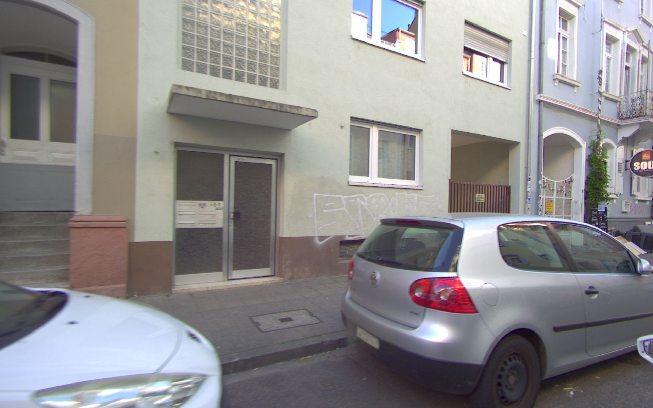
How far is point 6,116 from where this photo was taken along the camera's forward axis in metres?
5.46

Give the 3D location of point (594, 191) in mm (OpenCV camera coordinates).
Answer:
(8822, -488, 11119)

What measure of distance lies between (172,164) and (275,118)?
1735 millimetres

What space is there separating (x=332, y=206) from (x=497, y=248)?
4.00 metres

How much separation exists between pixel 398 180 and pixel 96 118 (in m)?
5.51

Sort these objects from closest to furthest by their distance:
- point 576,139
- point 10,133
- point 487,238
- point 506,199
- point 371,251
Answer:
point 487,238, point 371,251, point 10,133, point 506,199, point 576,139

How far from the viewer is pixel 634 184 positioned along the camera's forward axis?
1411cm

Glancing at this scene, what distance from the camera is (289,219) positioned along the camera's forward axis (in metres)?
5.96

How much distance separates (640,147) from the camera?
13.8 meters

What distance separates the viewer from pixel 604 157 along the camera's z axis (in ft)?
41.2

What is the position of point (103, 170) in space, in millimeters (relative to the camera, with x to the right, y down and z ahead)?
(-3069, -467, 4568)

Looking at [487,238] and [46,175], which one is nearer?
[487,238]

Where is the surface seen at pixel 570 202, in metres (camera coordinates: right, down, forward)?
(8.23, -0.12, 11.39)

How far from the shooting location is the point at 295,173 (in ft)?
19.7

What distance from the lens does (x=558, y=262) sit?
2.83 metres

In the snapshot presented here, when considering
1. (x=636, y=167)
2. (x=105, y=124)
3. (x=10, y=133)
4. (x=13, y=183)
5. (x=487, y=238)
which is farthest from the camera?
(x=636, y=167)

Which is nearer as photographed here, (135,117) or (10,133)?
(135,117)

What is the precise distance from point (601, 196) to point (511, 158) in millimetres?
5377

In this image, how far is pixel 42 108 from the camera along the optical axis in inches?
209

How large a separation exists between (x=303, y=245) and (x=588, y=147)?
11.2 m

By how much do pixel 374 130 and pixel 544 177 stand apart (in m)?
8.62

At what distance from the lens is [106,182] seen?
4.56m

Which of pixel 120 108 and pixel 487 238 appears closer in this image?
pixel 487 238
